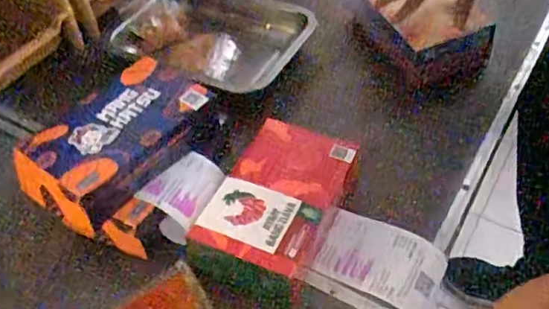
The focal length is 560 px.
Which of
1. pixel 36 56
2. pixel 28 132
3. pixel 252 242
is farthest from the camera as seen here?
pixel 36 56

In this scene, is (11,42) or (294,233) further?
(11,42)

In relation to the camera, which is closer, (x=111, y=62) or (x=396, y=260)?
(x=396, y=260)

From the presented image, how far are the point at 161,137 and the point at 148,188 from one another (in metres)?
0.052

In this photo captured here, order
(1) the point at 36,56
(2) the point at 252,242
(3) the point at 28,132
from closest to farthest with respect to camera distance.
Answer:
1. (2) the point at 252,242
2. (3) the point at 28,132
3. (1) the point at 36,56

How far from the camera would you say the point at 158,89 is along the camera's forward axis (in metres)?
0.583

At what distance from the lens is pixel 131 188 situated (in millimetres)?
537

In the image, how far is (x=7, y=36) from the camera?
2.486 feet

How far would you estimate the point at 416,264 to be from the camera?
1.765 feet

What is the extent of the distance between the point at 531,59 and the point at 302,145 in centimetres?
36.4

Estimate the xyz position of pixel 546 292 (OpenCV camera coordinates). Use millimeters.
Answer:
(190, 96, 391)

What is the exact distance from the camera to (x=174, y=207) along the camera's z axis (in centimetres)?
55.7

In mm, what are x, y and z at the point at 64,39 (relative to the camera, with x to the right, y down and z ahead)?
(-298, -163, 796)

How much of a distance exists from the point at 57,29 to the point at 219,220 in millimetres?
430

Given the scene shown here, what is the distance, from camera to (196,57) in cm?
73.7

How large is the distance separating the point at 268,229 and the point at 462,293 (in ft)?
0.625

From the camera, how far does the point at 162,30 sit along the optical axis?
2.633 ft

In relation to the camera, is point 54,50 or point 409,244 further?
point 54,50

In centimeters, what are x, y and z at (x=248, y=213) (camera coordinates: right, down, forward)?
(-2.5, 5.6, 53.5)

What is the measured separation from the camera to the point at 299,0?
80.7 centimetres

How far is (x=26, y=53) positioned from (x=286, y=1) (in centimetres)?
37.2

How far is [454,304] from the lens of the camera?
51.2 cm

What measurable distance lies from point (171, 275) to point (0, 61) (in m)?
0.438
